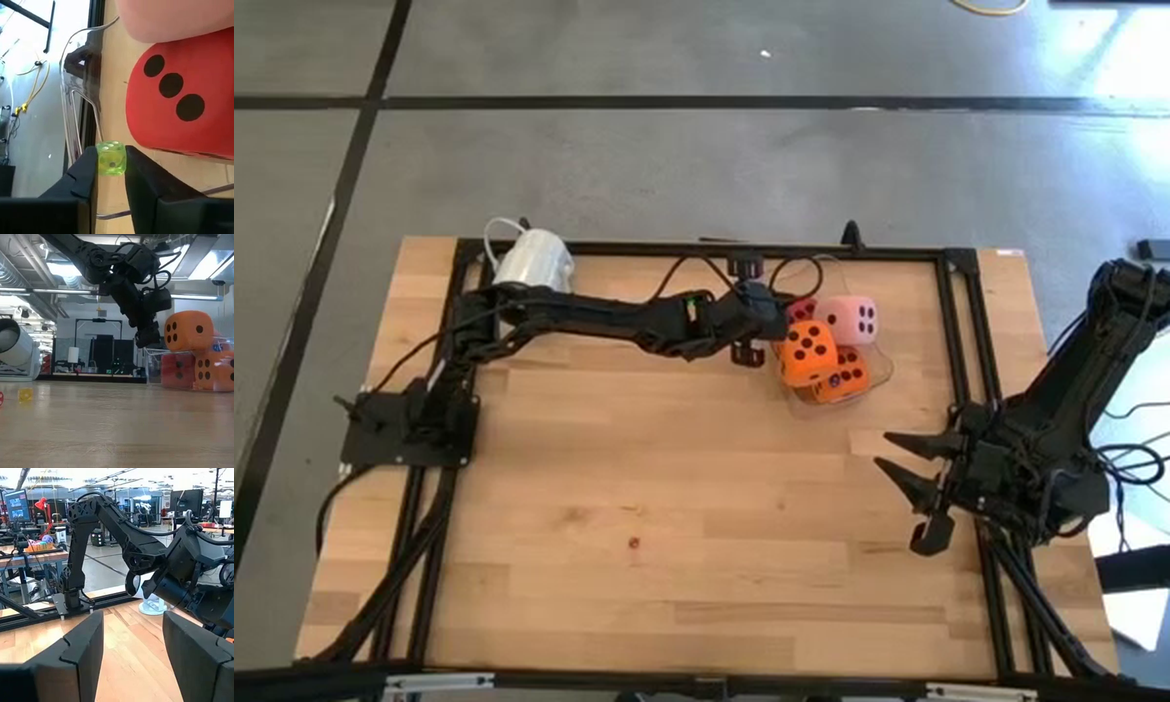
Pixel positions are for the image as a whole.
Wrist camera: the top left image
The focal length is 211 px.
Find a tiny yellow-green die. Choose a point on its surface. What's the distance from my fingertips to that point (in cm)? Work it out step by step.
Where the fingertips would meet: at (106, 155), depth ≈ 11.0 cm
Tiny yellow-green die: at (111, 158), depth ≈ 9.8 cm
Ahead = object depth − fingertip depth = 9.8 − 11.0 = -1.2 cm
Right of the fingertips ≈ 0.2 cm
Down from the fingertips ≈ -0.1 cm
Total distance = √(ahead² + right² + down²) = √((-1.2)² + 0.2² + (-0.1)²) = 1.2 cm
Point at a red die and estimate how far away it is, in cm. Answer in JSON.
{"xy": [201, 97], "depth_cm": 12.3}
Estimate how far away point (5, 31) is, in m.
3.923
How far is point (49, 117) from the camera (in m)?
2.198
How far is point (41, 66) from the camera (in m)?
2.664
